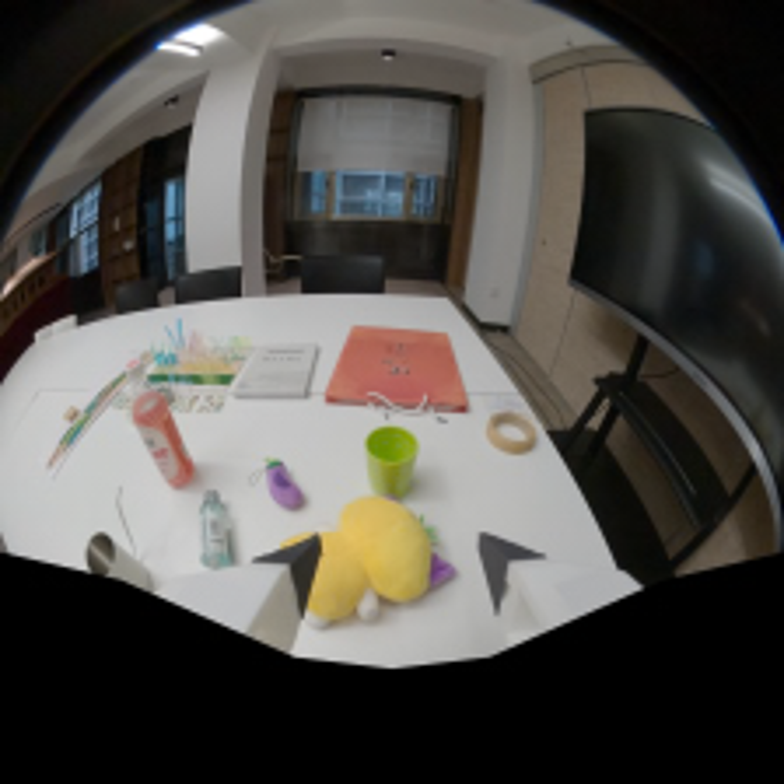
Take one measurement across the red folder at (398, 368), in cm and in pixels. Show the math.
Physical size ≈ 29.6 cm
Edges: (336, 363), (458, 373)
Size in pixels = √((458 − 336)² + (373 − 363)²) = 122 px
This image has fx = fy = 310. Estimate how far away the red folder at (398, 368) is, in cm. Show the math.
Depth = focal length × physical size ÷ size in pixels = 310 × 29.6 ÷ 122 = 75.2 cm
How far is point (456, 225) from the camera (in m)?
3.576
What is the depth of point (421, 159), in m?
3.684
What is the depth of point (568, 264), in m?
1.853
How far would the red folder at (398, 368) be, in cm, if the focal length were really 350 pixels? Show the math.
Depth = focal length × physical size ÷ size in pixels = 350 × 29.6 ÷ 122 = 84.9 cm
